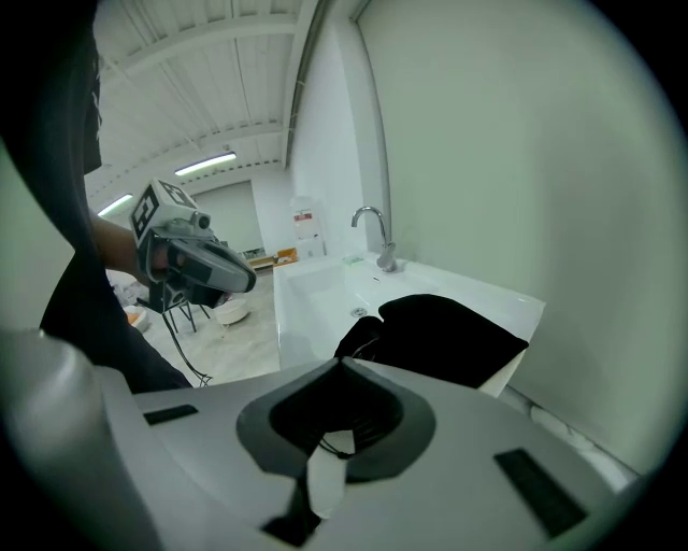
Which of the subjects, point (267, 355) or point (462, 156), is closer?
point (462, 156)

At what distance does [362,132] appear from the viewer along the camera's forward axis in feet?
2.194

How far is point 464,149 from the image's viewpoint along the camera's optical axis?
377 millimetres

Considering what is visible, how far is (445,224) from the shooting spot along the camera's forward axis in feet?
1.803

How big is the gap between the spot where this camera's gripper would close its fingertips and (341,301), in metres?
0.630

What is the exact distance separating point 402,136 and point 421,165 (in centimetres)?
19.4

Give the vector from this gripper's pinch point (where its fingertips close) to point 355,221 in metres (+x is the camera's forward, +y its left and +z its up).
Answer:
(0.524, -0.054, 0.275)

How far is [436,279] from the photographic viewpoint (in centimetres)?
47.6

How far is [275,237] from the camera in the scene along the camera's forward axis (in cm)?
390.7

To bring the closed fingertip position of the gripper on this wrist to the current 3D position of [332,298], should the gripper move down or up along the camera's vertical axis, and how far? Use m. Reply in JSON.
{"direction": "down", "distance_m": 0.053}

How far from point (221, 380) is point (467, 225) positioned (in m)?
1.780

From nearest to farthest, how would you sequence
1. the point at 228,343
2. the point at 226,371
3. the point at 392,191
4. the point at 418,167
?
the point at 418,167 → the point at 392,191 → the point at 226,371 → the point at 228,343

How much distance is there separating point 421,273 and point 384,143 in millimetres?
719

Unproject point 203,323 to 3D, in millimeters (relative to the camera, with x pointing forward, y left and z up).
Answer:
(1790, 1930, -649)

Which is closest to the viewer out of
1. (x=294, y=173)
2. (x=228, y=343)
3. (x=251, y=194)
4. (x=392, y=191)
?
(x=392, y=191)

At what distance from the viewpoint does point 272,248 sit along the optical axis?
395.4 centimetres

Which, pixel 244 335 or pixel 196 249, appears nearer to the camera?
pixel 196 249

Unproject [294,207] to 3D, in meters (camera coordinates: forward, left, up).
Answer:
(1.587, 0.518, 0.725)

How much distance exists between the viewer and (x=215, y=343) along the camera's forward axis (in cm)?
140.5

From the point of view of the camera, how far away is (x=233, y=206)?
3.477m

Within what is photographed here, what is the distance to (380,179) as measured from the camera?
0.768m

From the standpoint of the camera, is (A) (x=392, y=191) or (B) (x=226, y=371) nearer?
(A) (x=392, y=191)

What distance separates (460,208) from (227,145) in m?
3.792

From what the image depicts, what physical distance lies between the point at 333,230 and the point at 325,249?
1.416 feet

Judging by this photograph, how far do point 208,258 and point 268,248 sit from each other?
13.927 feet

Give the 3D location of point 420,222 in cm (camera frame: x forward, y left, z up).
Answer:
(66.1, -34.3, 24.0)

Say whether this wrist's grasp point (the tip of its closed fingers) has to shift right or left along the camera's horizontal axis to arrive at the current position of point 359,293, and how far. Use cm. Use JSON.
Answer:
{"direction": "right", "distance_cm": 8.2}
